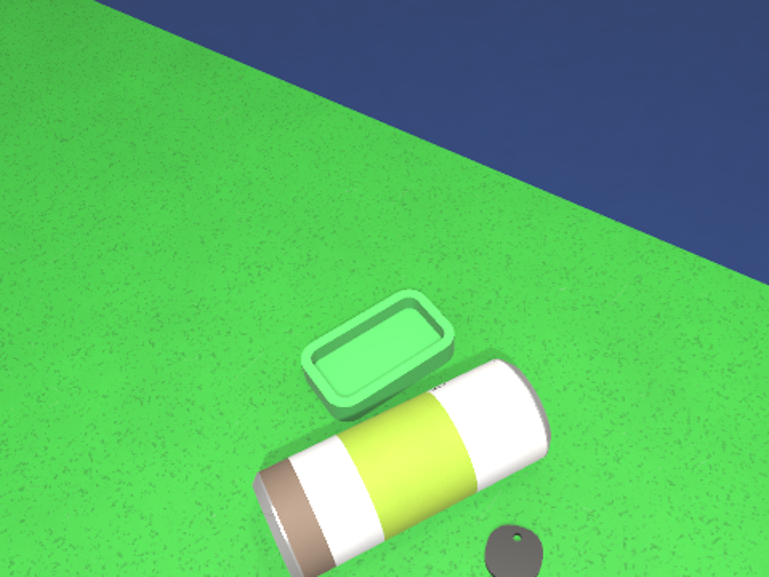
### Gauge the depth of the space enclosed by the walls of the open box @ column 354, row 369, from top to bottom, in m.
0.011

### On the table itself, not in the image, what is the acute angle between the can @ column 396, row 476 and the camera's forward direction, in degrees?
68

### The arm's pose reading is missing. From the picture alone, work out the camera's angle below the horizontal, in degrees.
53

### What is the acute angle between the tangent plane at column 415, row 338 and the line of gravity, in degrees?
90

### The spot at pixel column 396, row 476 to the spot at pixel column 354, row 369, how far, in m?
0.097

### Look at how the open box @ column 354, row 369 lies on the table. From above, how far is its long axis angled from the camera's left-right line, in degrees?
34

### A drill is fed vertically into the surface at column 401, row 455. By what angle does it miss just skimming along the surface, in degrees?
76

